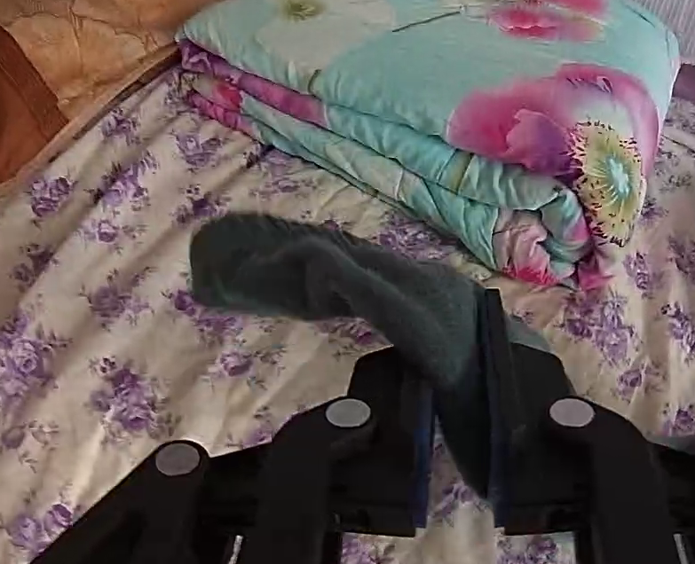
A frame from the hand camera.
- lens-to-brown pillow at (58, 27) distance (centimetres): 43.5
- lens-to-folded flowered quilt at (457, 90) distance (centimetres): 39.4
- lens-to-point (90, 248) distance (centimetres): 37.5
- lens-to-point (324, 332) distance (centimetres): 36.8
